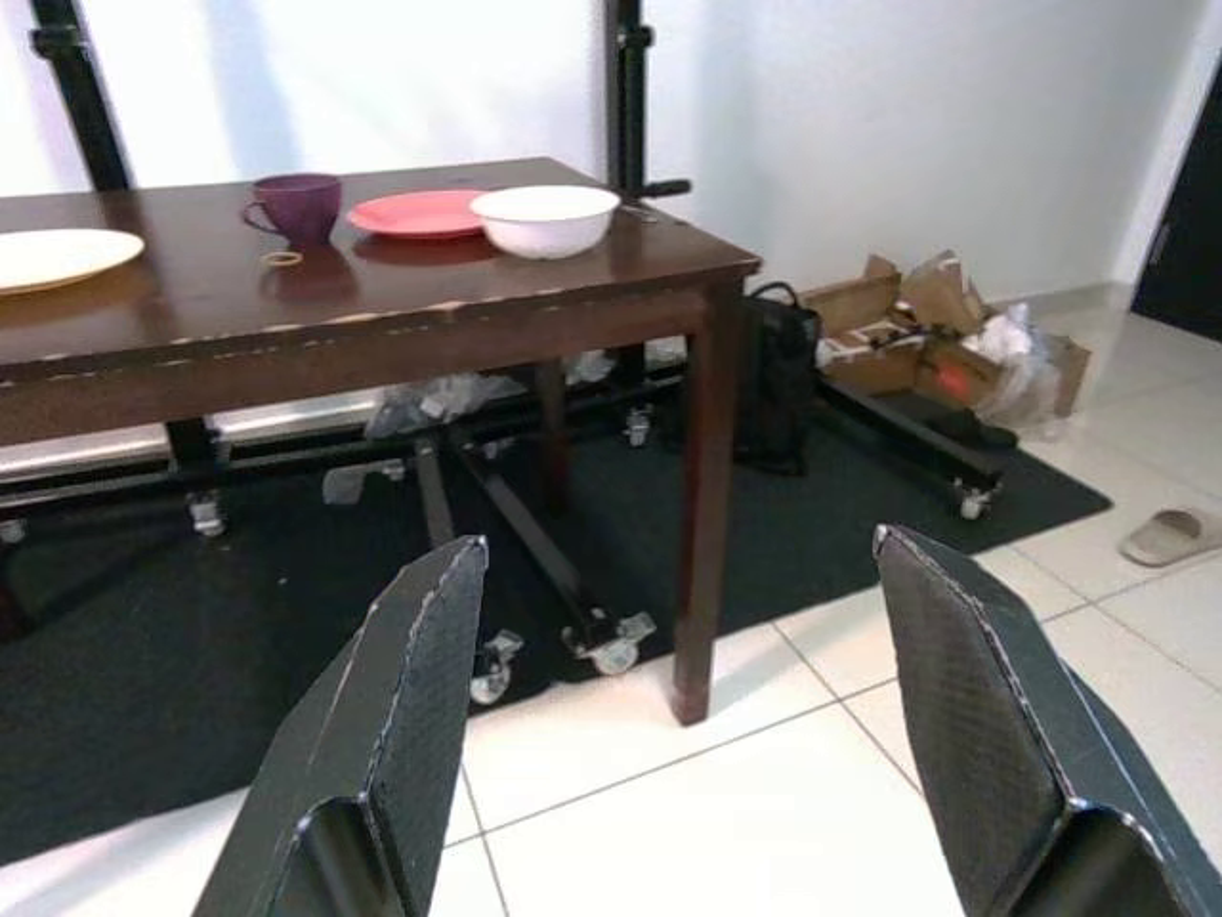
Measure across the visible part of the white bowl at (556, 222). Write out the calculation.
True span ≈ 12.0 cm
Edges: (484, 222), (610, 222)
Apparent span = 610 - 484 = 126 px
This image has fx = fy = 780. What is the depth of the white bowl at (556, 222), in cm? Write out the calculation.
Distance = focal length × true span / apparent span = 780 × 12.0 / 126 = 74.3 cm
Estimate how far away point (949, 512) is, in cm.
143.9
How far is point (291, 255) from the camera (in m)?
0.761
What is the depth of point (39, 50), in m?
1.011
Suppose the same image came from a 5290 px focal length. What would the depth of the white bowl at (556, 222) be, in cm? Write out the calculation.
Distance = focal length × true span / apparent span = 5290 × 12.0 / 126 = 503.8 cm
